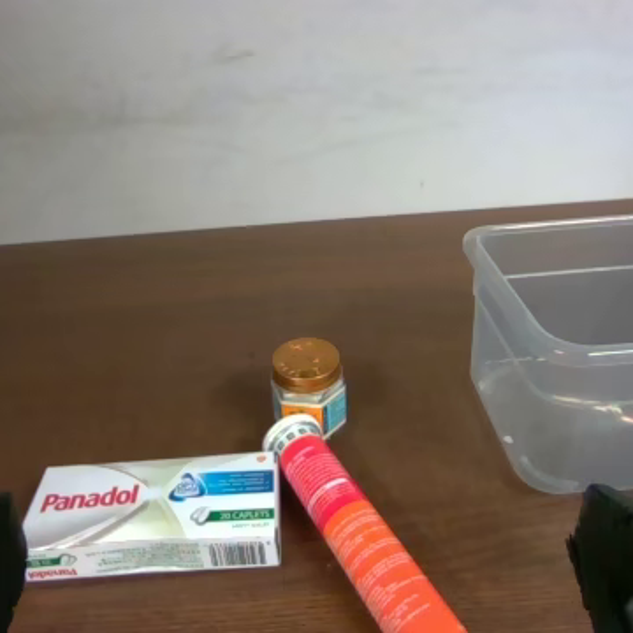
**If this photo were flipped left-to-right, would the orange tube appear to the left or right of the jar?**
Left.

**If the image were spun a whole turn in its own plane, would the orange tube lie to the right or left of the jar?**
Right.

